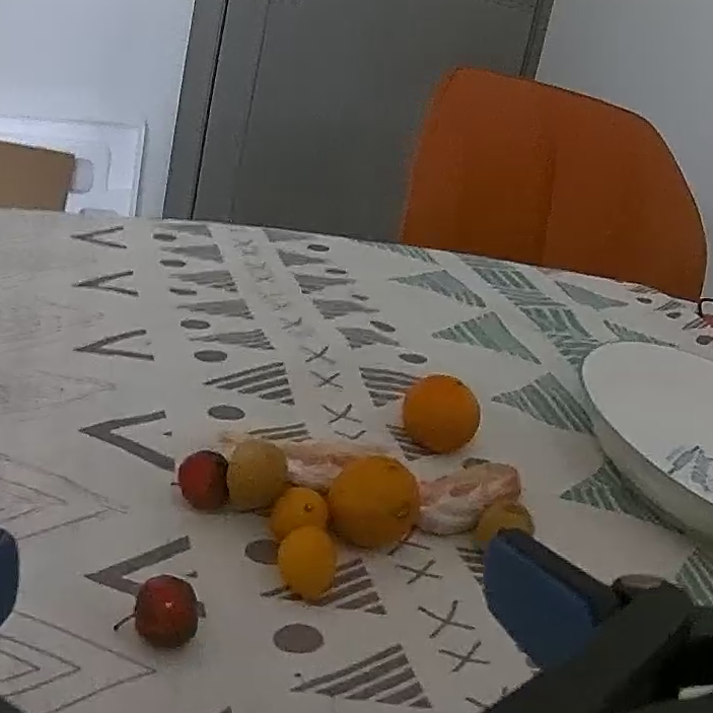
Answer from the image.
Which direction, right or left as seen by the camera, moves the small red fruit near x=202, y=475 horizontally farther from the orange near x=439, y=406?
left

To close the gap between the yellow fruit near x=376, y=493 and the small red fruit near x=202, y=475 by moving only the yellow fruit near x=376, y=493, which way should the arm slide it in the image, left or right?
left

